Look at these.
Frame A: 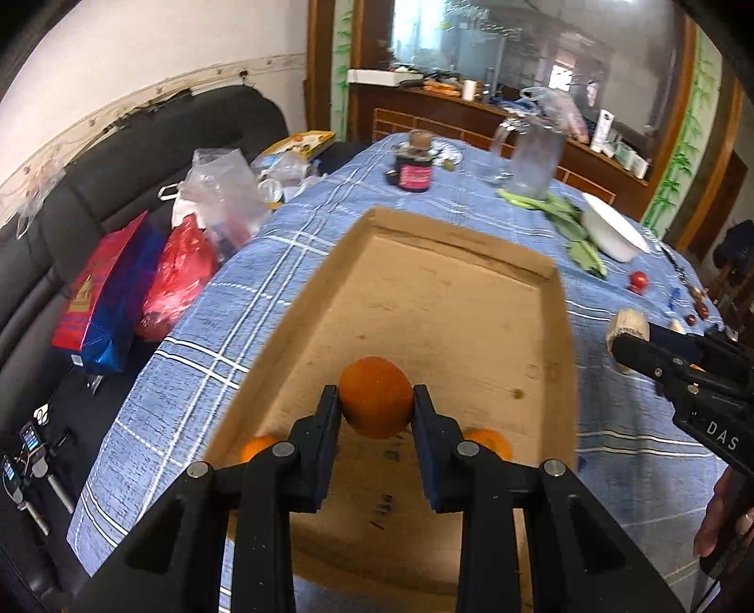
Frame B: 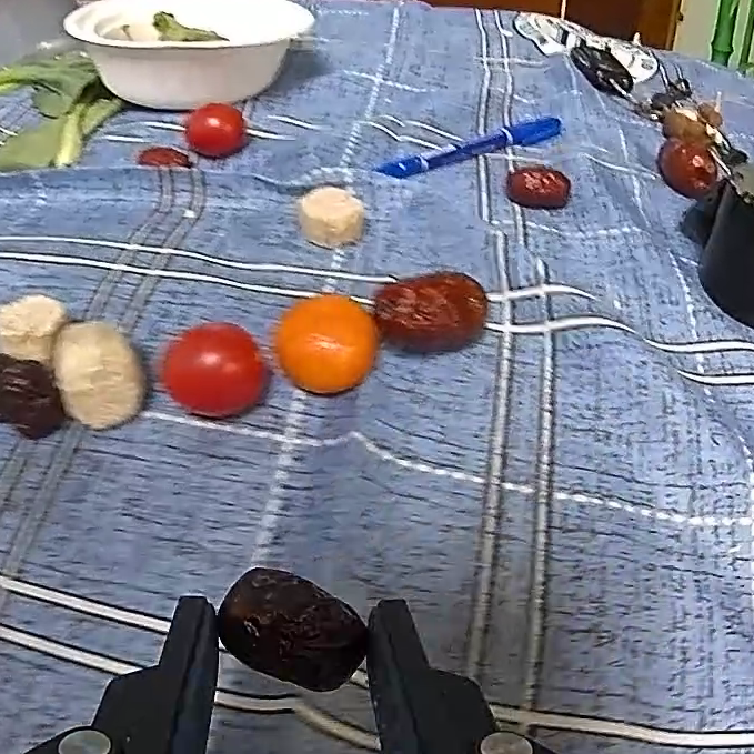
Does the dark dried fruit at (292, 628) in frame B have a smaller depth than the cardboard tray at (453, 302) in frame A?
Yes.
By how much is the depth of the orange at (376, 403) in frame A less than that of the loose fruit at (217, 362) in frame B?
4.0 inches.
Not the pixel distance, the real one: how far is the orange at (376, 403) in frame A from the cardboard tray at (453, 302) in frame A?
6.7 inches.
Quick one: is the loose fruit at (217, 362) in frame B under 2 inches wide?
Yes.
